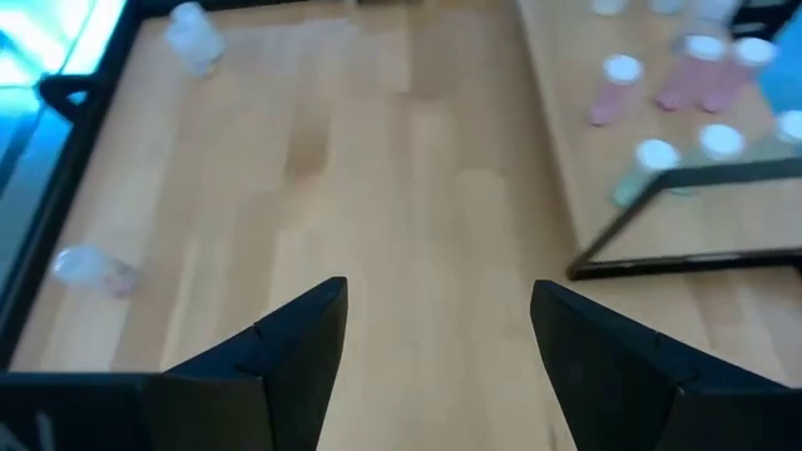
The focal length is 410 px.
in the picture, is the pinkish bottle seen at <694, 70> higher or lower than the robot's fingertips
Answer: In the picture, the pinkish bottle seen at <694, 70> appears higher than the robot's fingertips.
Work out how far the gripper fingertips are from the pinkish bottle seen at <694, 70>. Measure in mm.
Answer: roughly 362mm
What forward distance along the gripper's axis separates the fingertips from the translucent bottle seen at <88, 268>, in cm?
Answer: 22.1cm or so.
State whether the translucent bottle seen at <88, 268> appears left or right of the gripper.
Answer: I'd say left.
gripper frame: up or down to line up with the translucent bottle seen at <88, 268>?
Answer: Move the gripper down.
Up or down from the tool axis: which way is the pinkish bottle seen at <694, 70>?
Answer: You'd move up.
